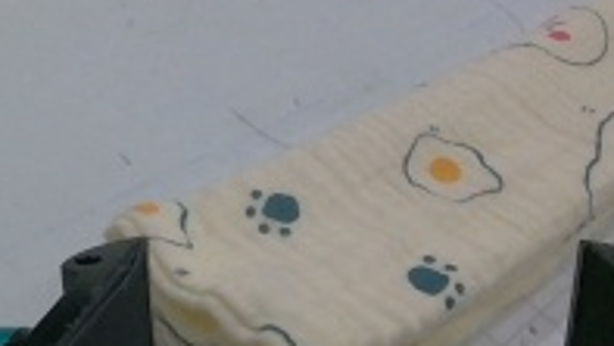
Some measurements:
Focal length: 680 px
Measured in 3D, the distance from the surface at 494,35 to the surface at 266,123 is 12 cm.
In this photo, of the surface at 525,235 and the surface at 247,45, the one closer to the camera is the surface at 525,235.
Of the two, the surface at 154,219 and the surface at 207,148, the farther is the surface at 207,148.
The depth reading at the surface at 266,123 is 23 cm.
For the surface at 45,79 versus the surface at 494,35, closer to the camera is the surface at 45,79.
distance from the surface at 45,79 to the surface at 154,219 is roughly 9 cm
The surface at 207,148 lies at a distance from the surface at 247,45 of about 6 cm.
